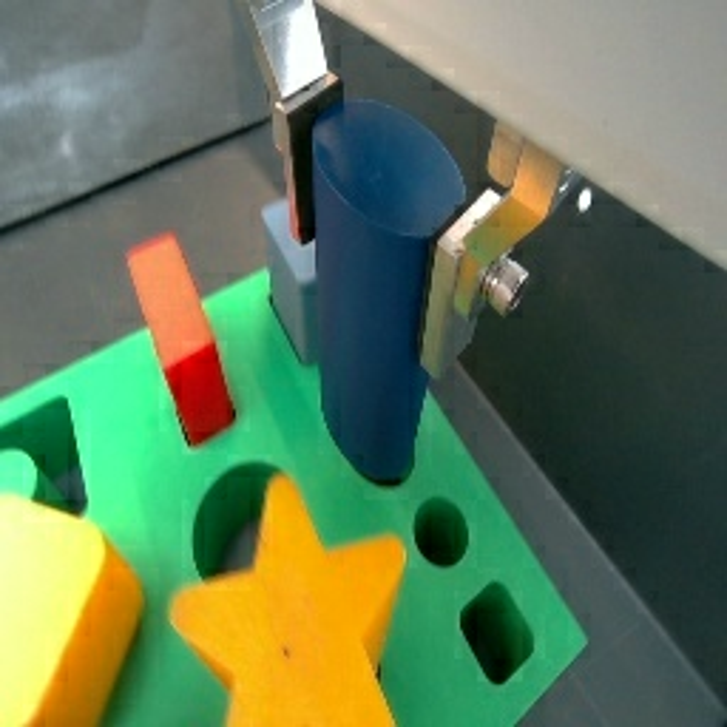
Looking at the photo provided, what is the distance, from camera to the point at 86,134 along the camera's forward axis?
0.40 meters

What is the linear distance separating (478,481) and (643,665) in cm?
11.7

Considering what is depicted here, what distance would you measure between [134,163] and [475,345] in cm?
33.4

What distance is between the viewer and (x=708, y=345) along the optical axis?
202 mm

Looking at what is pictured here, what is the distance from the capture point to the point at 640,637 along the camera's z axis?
0.24 meters

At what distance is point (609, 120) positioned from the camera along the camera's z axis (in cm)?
6.2

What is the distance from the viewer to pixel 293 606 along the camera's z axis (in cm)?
9.7

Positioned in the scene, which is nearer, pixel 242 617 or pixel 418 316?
pixel 242 617

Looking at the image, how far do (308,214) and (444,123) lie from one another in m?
0.18

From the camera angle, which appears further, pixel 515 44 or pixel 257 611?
pixel 257 611

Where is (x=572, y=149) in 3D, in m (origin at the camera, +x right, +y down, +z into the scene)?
(0.033, -0.025, 0.067)

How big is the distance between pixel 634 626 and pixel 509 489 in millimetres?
83

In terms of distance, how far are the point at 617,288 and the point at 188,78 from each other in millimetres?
402

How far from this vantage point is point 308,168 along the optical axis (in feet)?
0.48

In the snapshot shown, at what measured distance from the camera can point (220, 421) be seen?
0.23m

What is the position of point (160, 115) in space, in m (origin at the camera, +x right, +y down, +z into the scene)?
(-0.186, -0.178, 0.419)

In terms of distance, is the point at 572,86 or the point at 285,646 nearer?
the point at 572,86

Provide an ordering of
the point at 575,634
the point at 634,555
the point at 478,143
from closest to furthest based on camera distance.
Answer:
the point at 575,634, the point at 634,555, the point at 478,143

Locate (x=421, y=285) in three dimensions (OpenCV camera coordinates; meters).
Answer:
(0.019, -0.017, 0.125)

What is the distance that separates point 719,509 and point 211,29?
0.49 meters

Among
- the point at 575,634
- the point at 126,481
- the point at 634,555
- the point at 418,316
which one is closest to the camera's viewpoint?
the point at 418,316

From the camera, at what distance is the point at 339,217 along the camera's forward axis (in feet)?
0.40

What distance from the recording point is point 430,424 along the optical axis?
9.43 inches
